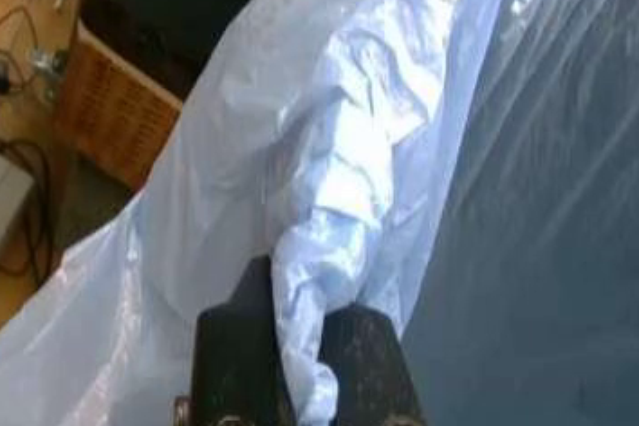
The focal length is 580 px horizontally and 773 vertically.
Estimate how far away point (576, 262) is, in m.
0.195
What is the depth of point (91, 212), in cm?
102.1
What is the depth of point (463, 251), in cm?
19.8
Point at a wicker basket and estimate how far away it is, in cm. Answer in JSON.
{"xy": [118, 114], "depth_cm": 97.0}
